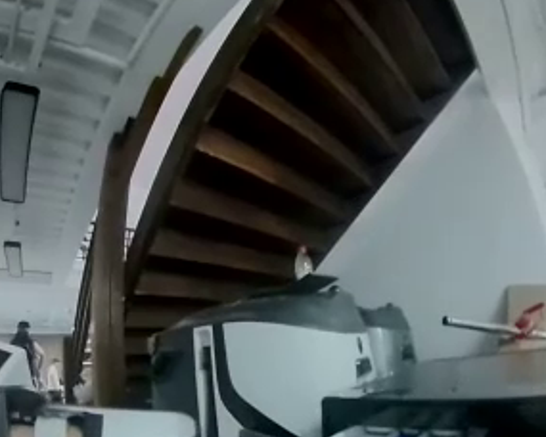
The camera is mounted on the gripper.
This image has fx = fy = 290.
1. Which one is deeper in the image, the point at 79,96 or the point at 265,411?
point at 79,96
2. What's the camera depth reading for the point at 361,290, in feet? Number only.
6.1
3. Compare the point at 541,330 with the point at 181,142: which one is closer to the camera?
point at 541,330
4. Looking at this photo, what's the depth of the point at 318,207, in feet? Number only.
6.0
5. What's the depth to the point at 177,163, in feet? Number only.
4.1
